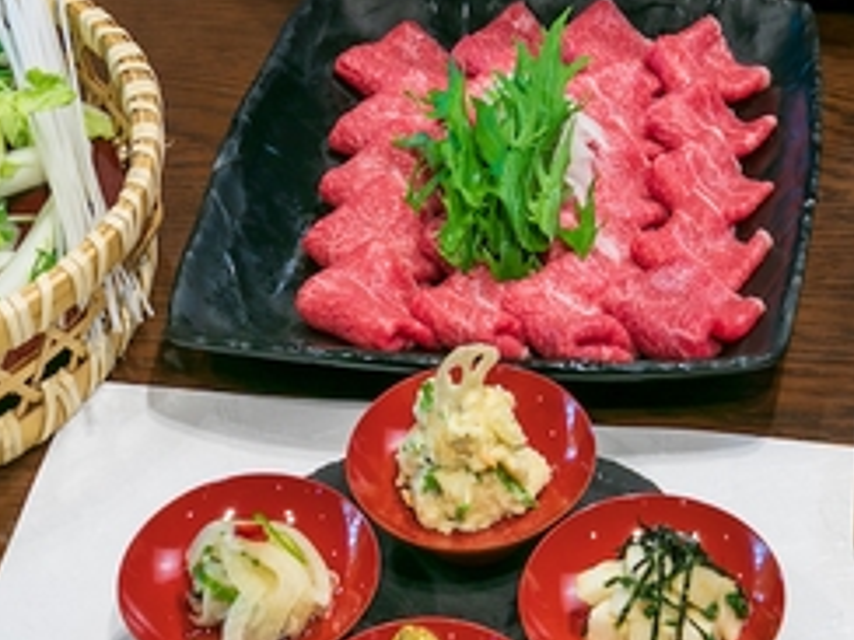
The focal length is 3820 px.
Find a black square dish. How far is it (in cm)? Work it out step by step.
Pixel: (456, 5)
Edge pixels: (204, 201), (820, 75)
Apparent size = sqrt((820 - 204)^2 + (201 - 75)^2) = 629 px
Real size: about 27.6 cm
Depth = focal length * real size / apparent size = 3820 * 27.6 / 629 = 167.6 cm
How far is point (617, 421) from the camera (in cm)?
156.7
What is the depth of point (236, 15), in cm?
177.9
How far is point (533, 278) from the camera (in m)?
1.59
